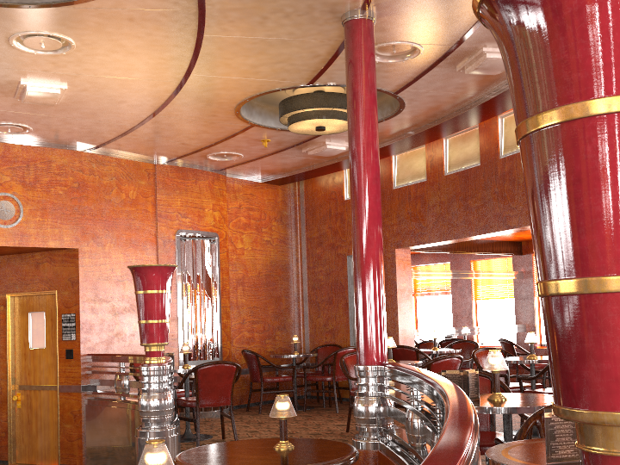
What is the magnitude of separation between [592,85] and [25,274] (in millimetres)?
8714

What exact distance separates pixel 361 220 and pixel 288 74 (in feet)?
6.41

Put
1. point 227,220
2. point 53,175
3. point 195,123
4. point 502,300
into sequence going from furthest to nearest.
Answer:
point 502,300
point 227,220
point 53,175
point 195,123

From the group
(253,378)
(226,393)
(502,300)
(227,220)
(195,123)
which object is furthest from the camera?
(502,300)

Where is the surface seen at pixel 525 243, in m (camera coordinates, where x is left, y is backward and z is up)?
(-3.29, -11.67, -0.17)

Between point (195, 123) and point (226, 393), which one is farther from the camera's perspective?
point (195, 123)

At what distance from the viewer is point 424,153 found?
970 centimetres

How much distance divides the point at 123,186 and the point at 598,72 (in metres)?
8.54

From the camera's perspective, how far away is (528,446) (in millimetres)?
2457

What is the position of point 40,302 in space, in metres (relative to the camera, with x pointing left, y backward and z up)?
(3.14, -8.84, -0.82)

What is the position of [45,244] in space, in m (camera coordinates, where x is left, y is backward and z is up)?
(2.88, -8.32, -0.14)

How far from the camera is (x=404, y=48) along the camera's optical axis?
237 inches

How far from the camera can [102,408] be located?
8144 millimetres

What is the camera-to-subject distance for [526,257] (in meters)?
11.6

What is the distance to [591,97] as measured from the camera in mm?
995

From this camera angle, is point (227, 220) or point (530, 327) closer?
point (227, 220)

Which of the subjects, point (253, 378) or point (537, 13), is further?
point (253, 378)

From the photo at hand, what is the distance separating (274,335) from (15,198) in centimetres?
420

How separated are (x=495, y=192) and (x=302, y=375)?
12.0 feet

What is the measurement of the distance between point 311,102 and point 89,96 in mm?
1991

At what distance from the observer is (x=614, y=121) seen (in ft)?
3.22

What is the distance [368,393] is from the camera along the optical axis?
487 cm

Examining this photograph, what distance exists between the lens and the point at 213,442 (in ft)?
24.2
